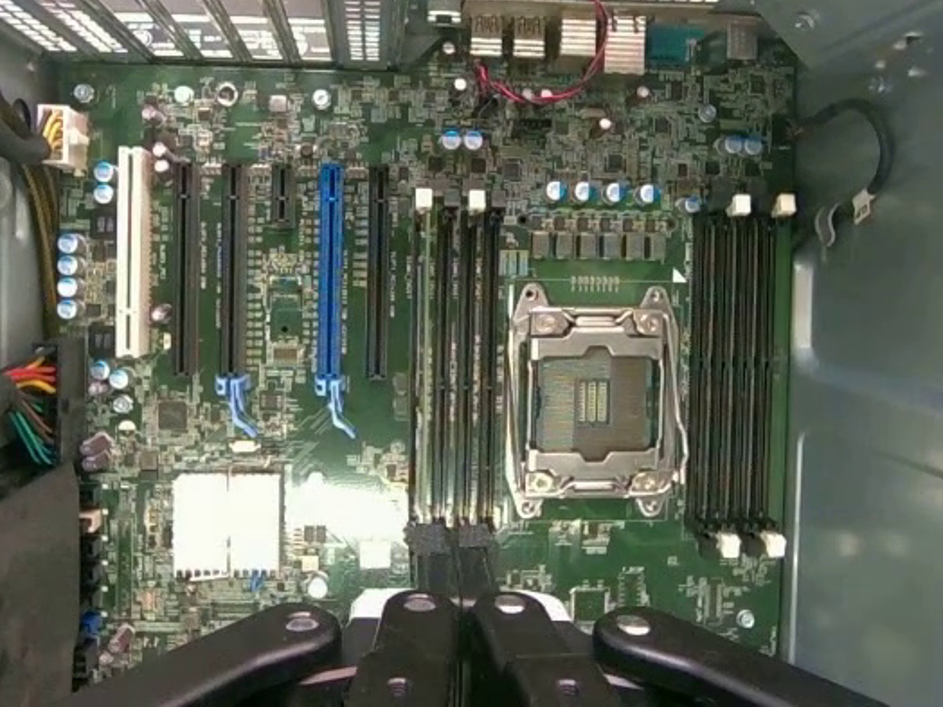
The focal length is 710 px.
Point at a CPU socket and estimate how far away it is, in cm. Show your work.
Position in the image: (592, 391)
Edge pixels: (596, 308), (596, 497)
Size in the image = 497 - 308 = 189 px
Actual size ≈ 8.4 cm
Depth = focal length × actual size / size in the image = 710 × 8.4 / 189 = 31.6 cm
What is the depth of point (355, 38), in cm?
26.9
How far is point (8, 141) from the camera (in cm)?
24.3
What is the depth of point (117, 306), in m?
0.29
